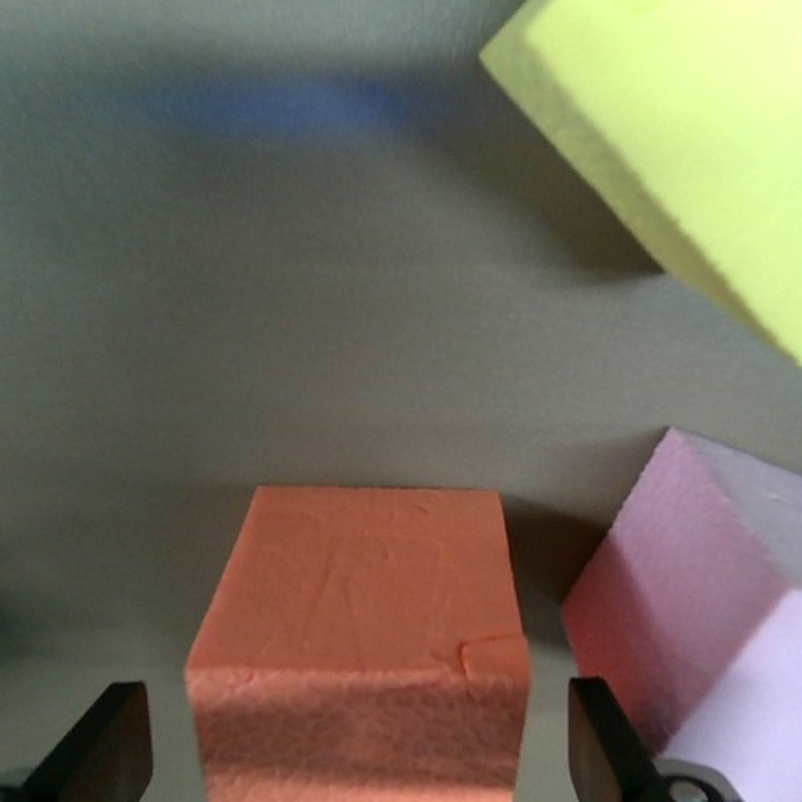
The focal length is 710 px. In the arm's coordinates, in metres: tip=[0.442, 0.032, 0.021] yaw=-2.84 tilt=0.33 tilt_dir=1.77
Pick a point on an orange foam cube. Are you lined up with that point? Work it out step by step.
Orange foam cube: at (355, 677)
Going straight down, the gripper lands at: (360, 688)
Gap right in the picture ≈ 0.002 m
Gap up in the picture ≈ 0.035 m
Picture right, in the arm's axes = (cos(yaw), sin(yaw)) = (cos(-2.84), sin(-2.84)) = (-0.955, -0.297)
Picture up, in the arm's axes = (-sin(yaw), cos(yaw)) = (0.297, -0.955)
Move = gap right × picture right + gap up × picture up = 0.002 × (-0.955, -0.297) + 0.035 × (0.297, -0.955) = (0.008, -0.034) m
Goal = tip + move = (0.442, 0.032) + (0.008, -0.034) = (0.450, -0.002) m
Length of the move = √(0.008² + (-0.034)²) = 0.035 m
Lined up (within 0.02 m)? 0.035 ≥ 0.02, so no
